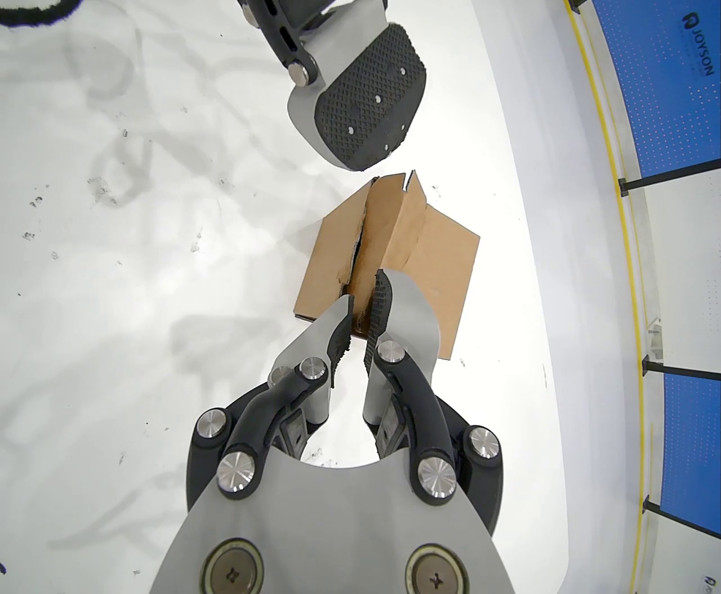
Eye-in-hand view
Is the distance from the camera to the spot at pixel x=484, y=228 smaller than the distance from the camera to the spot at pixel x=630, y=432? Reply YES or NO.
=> YES
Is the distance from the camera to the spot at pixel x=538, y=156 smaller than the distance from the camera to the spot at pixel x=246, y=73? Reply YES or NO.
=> NO
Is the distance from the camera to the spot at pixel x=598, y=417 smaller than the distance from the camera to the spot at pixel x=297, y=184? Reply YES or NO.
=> NO
